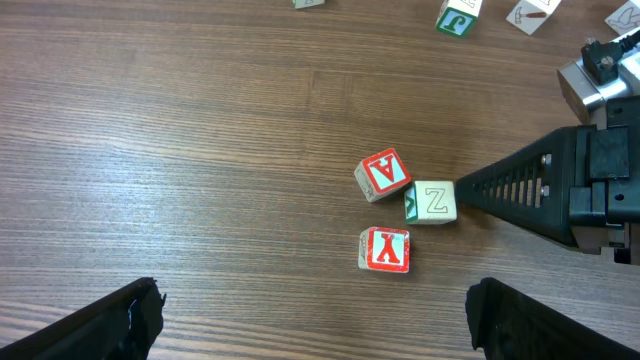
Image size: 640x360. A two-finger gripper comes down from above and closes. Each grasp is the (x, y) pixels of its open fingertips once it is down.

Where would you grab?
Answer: [[345, 247], [413, 255]]

